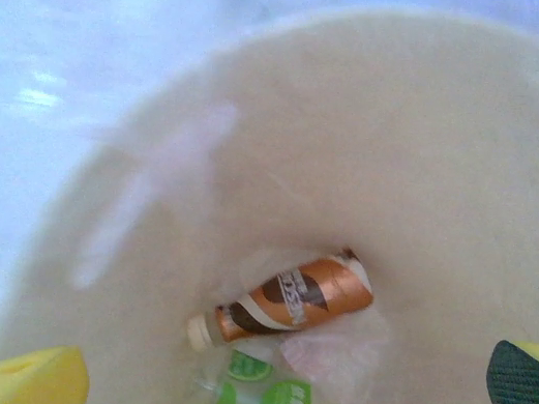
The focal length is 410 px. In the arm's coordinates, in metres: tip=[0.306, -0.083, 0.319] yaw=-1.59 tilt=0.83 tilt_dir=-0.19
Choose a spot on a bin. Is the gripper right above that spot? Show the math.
Bin: at (420, 148)
Spot straight below the gripper: (225, 363)
Error right in the image ≈ 0.087 m
Error up in the image ≈ 0.106 m
Image right, in the arm's axes = (cos(yaw), sin(yaw)) = (cos(-1.59), sin(-1.59)) = (-0.019, -1.000)
Image up, in the arm's axes = (-sin(yaw), cos(yaw)) = (1.000, -0.019)
Move = error right · image right + error up · image up = 0.087 · (-0.019, -1.000) + 0.106 · (1.000, -0.019) = (0.104, -0.089) m
Goal = tip + move = (0.306, -0.083) + (0.104, -0.089) = (0.410, -0.172) m
Distance to move = √(0.104² + (-0.089)²) = 0.137 m
Lined up (within 0.02 m)? 0.137 ≥ 0.02, so no
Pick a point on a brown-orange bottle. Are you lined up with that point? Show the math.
Brown-orange bottle: at (296, 298)
Spot straight below the gripper: (225, 363)
Error right in the image ≈ 0.055 m
Error up in the image ≈ 0.052 m
Image right, in the arm's axes = (cos(yaw), sin(yaw)) = (cos(-1.59), sin(-1.59)) = (-0.019, -1.000)
Image up, in the arm's axes = (-sin(yaw), cos(yaw)) = (1.000, -0.019)
Move = error right · image right + error up · image up = 0.055 · (-0.019, -1.000) + 0.052 · (1.000, -0.019) = (0.051, -0.056) m
Goal = tip + move = (0.306, -0.083) + (0.051, -0.056) = (0.357, -0.139) m
Distance to move = √(0.051² + (-0.056)²) = 0.076 m
Lined up (within 0.02 m)? 0.076 ≥ 0.02, so no
